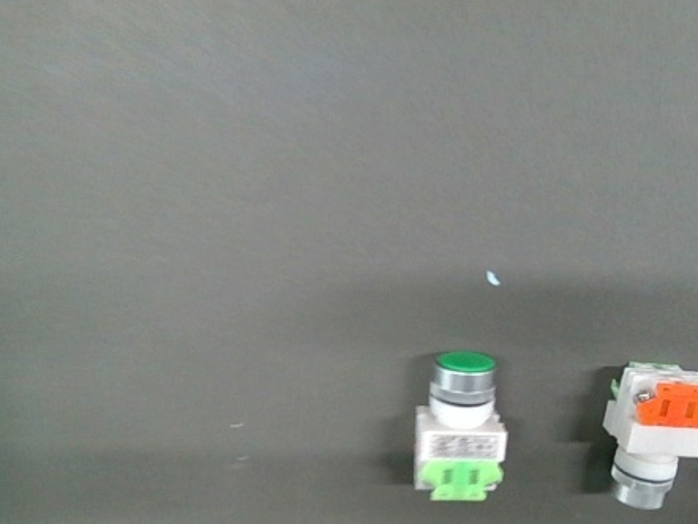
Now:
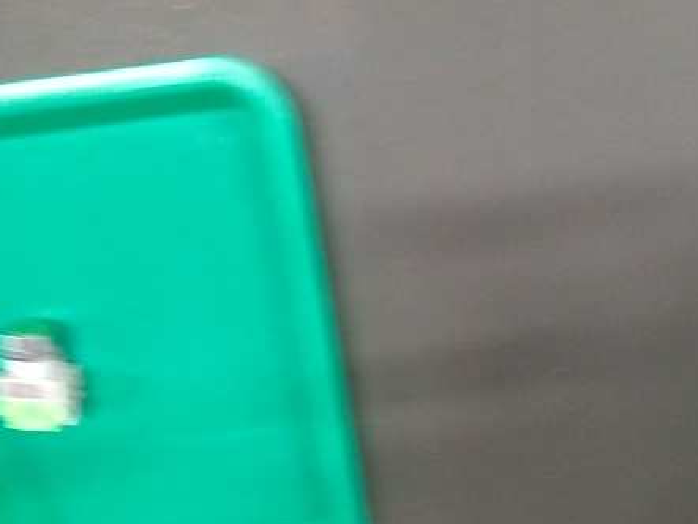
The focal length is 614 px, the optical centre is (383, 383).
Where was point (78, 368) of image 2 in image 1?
out of view
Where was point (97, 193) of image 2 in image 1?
out of view
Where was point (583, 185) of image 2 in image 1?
[268, 156]
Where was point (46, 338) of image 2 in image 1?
out of view
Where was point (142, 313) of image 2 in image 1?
out of view
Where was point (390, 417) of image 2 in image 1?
out of view
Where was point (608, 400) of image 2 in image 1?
[318, 479]
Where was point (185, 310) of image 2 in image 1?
out of view
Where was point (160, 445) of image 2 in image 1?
out of view
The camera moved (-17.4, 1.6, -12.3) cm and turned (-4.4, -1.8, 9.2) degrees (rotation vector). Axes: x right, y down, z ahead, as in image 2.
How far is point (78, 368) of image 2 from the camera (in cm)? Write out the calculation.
In image 1: out of view, so can't triangulate
Depth by eye ≈ 38.8 cm
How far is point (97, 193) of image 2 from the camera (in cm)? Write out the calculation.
In image 1: out of view, so can't triangulate
Depth by eye ≈ 34.5 cm
